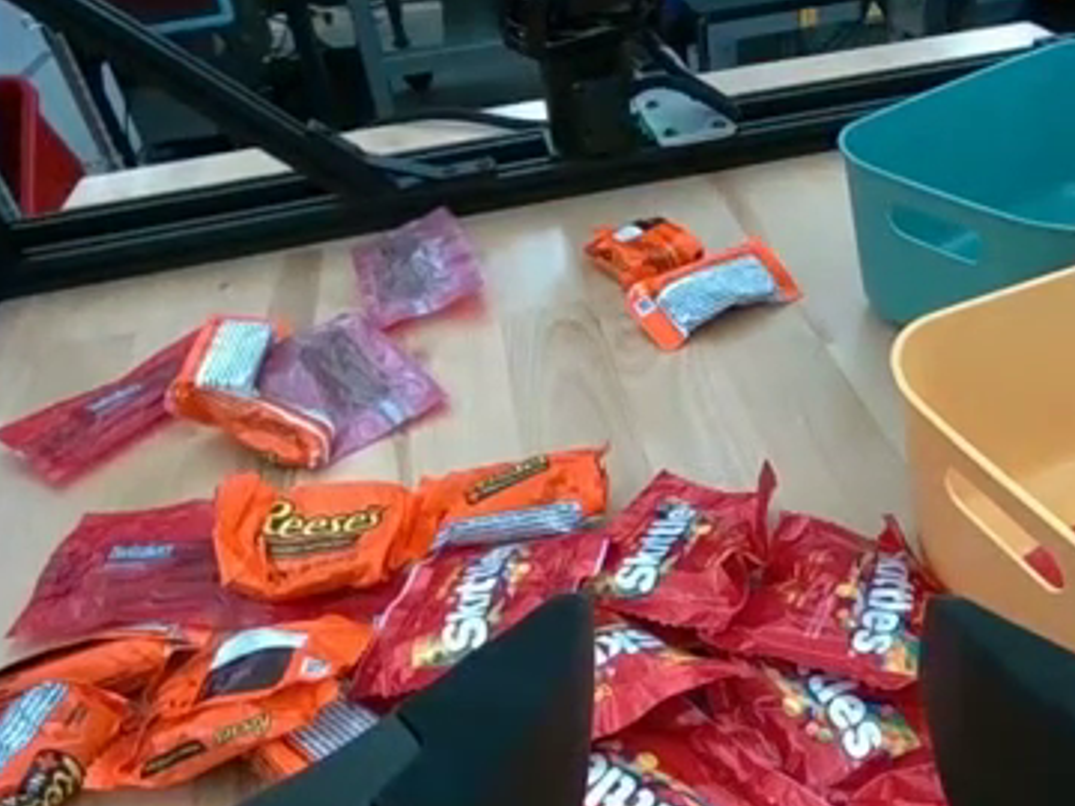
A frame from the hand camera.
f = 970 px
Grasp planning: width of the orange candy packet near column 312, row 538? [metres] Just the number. 0.064
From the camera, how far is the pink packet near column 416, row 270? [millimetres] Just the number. 530
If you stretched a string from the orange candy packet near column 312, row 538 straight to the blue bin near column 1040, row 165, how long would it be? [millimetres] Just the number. 415
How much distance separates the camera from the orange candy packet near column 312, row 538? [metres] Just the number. 0.343
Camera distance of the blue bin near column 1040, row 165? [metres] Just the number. 0.520
